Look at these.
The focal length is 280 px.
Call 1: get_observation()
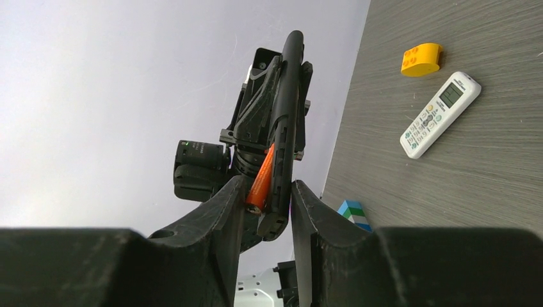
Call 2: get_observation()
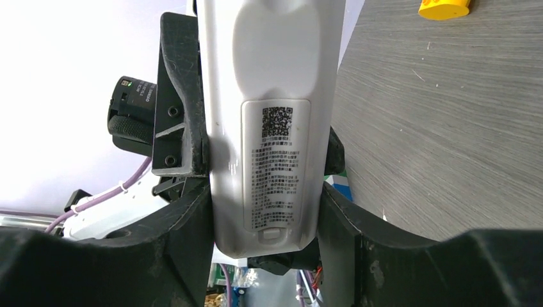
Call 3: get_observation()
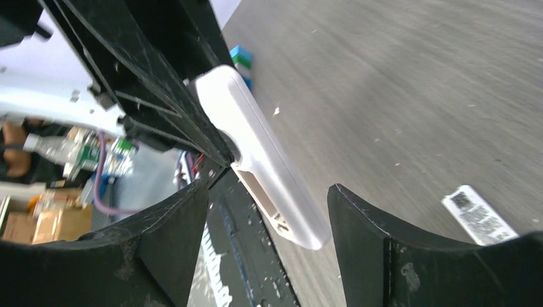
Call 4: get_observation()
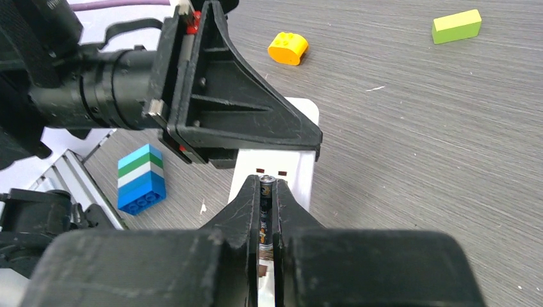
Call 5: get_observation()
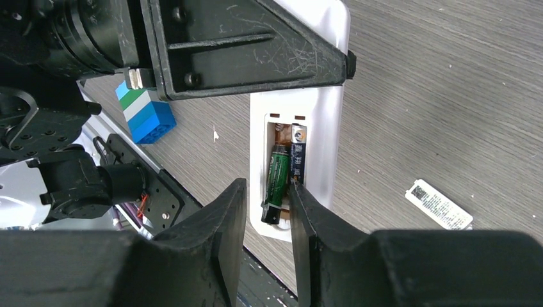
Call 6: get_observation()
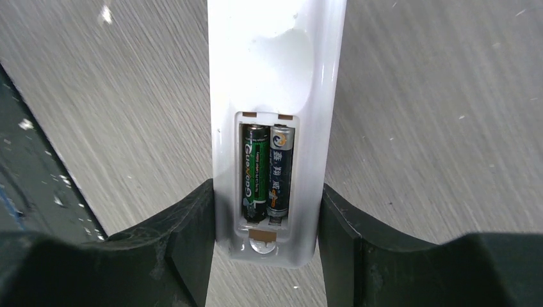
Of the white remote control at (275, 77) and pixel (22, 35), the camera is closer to the white remote control at (275, 77).
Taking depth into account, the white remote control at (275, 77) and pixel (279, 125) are 0.018 m apart.
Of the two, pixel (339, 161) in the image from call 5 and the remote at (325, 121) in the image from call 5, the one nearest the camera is the remote at (325, 121) in the image from call 5.
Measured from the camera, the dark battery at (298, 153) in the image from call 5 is 0.143 m away.
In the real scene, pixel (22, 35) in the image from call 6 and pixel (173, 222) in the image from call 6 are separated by 0.248 m, point to point.
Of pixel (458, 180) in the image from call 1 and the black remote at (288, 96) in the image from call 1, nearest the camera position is the black remote at (288, 96) in the image from call 1.
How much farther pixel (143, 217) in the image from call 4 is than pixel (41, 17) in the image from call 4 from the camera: 0.270 m.
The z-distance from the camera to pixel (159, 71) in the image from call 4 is 0.164 m.
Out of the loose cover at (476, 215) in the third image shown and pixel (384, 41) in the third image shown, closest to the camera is the loose cover at (476, 215) in the third image shown.
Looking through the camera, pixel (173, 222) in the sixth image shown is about 0.086 m away.
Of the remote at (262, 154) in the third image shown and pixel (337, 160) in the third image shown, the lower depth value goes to the remote at (262, 154) in the third image shown.
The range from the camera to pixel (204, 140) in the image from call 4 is 0.161 m.
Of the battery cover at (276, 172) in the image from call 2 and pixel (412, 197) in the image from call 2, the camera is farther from pixel (412, 197) in the image from call 2.
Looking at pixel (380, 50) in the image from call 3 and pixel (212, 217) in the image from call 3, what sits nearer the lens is pixel (380, 50) in the image from call 3.
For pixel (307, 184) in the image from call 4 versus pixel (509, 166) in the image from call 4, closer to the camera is pixel (307, 184) in the image from call 4.
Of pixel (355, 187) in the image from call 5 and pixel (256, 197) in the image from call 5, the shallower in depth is pixel (256, 197) in the image from call 5.
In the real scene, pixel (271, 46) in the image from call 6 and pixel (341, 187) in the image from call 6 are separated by 0.152 m, point to point.
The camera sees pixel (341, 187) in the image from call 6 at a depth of 0.220 m.
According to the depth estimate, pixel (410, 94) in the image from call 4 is 0.359 m from the camera.
